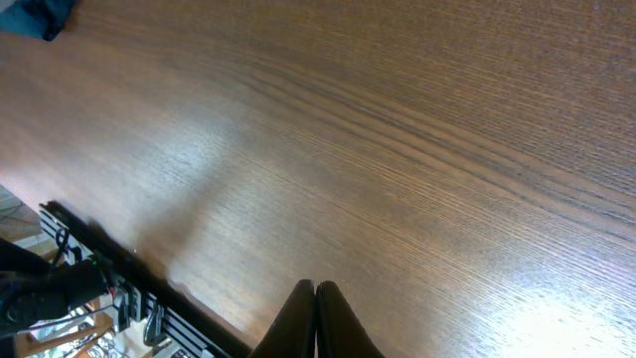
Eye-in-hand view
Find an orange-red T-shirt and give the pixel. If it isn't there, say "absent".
absent
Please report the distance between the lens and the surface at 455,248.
10.1 in
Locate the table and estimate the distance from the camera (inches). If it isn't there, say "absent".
398,149, 10.2 in
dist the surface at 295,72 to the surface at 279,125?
2.0 in
